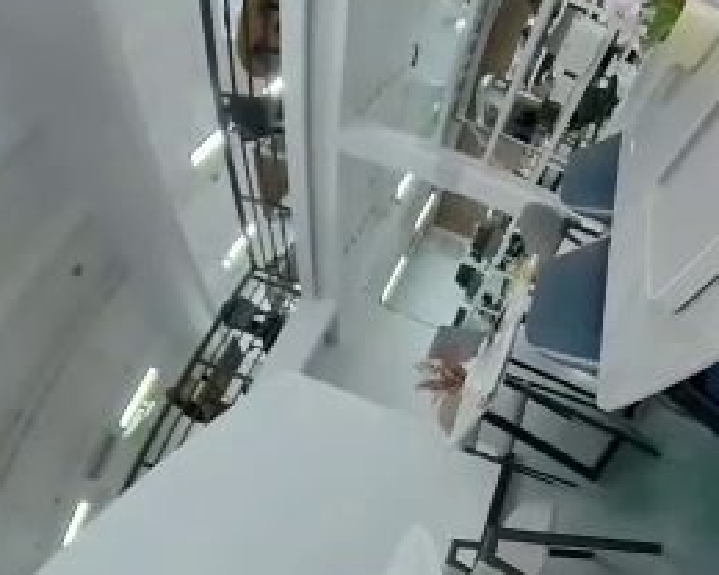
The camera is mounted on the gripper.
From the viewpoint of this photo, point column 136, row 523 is 2.6 meters away.
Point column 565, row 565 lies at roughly 1.5 meters from the camera.
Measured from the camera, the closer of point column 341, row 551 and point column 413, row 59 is point column 341, row 551.
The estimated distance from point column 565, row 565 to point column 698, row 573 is 0.9 meters.
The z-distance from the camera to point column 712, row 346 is 0.3 meters.
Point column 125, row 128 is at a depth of 4.5 meters.
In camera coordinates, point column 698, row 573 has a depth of 0.8 meters.
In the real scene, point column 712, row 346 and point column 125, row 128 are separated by 5.3 meters, point to point.
